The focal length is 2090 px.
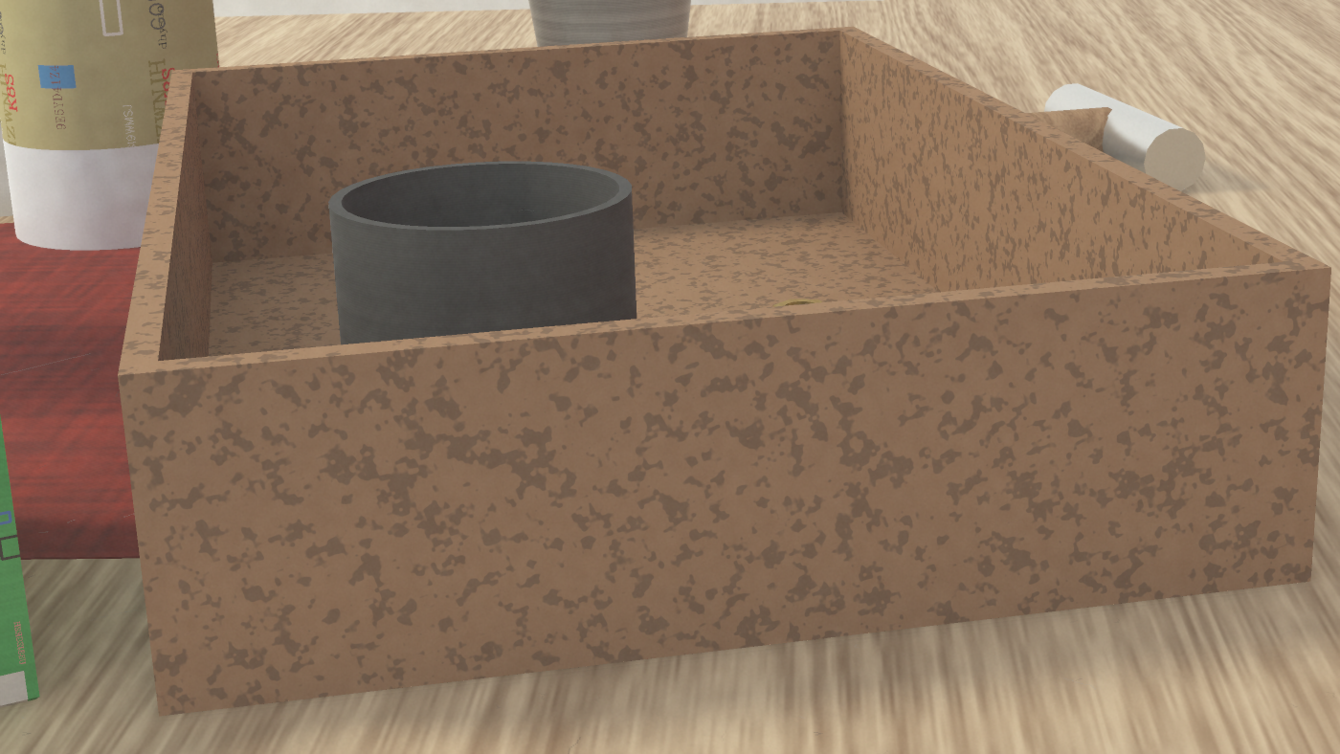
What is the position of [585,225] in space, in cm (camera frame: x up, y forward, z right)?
(3.5, 48.1, -2.0)

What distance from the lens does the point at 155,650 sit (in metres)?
0.433

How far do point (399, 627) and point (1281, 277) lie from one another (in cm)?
20.6

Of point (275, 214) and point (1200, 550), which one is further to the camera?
point (275, 214)

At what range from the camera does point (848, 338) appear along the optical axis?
0.442 meters

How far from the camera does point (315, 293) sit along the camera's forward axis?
0.740 m

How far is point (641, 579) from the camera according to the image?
449mm

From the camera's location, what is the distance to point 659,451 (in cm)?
44.1

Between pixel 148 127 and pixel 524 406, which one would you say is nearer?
pixel 524 406

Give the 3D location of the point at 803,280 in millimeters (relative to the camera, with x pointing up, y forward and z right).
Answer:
(34, 734, 47)

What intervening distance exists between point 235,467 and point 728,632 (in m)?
0.113

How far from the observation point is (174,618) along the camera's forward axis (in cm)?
43.1

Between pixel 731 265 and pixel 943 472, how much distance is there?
12.17 inches

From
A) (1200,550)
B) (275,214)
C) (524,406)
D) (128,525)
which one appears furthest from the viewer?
(275,214)

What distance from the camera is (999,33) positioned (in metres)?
1.264

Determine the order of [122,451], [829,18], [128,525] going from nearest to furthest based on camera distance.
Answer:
[128,525] < [122,451] < [829,18]

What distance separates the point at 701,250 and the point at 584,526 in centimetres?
34.6

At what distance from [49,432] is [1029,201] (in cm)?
29.7

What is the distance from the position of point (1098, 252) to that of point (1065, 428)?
0.409 feet

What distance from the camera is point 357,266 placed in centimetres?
48.6

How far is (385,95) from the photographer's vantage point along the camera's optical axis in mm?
780

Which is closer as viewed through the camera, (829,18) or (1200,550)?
(1200,550)

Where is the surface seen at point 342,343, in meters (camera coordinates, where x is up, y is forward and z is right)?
(0.008, 0.505, -0.079)
